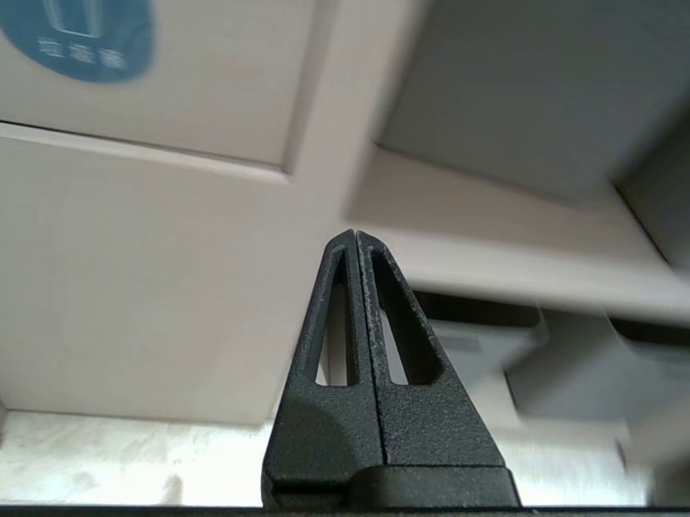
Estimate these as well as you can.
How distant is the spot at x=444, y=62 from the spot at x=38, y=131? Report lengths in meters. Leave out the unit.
0.410
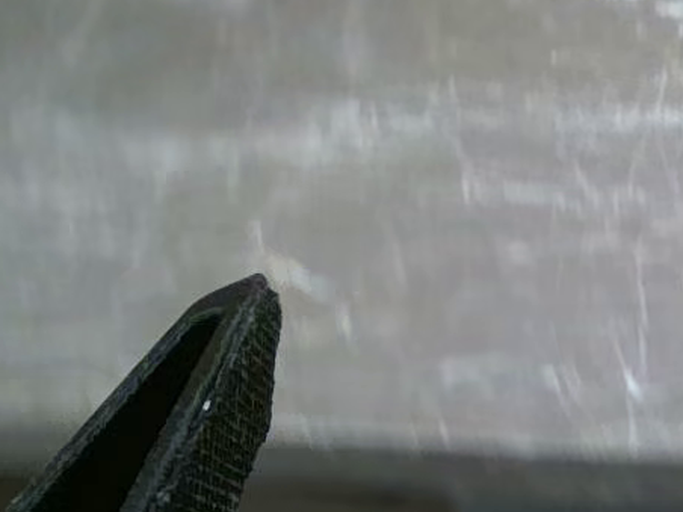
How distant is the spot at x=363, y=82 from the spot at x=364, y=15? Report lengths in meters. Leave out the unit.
0.083
